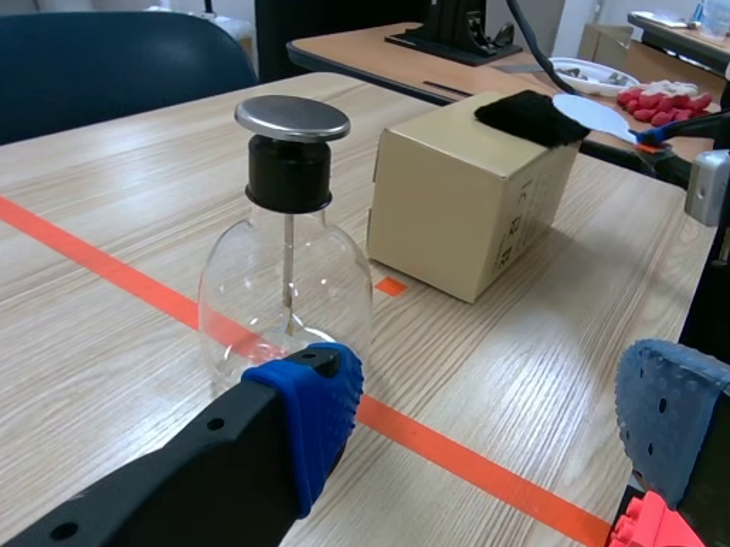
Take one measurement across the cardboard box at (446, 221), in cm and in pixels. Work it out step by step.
Physical span ≈ 12.3 cm
Endpoints: (420, 280), (489, 128)
Span in the image = √((489 − 420)² + (280 − 128)²) = 167 px
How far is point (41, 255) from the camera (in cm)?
38.6
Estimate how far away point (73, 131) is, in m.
0.54
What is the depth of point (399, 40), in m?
1.01
